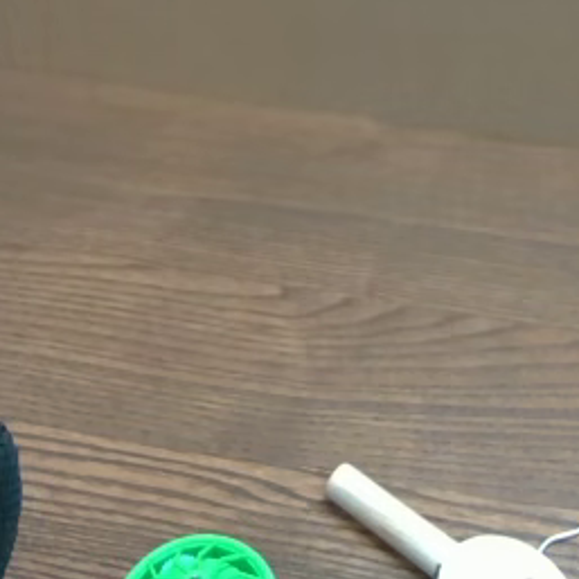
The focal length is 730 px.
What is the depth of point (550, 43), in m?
0.575
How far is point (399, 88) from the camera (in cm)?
60.8
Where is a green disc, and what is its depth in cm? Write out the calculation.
Position in the image: (206, 571)
Opposite edges: (131, 569), (271, 569)
Span in the image = 271 - 131 = 140 px
Actual span ≈ 4.4 cm
Distance from the camera = focal length · actual span / span in the image = 730 · 4.4 / 140 = 22.9 cm
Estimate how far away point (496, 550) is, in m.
0.266
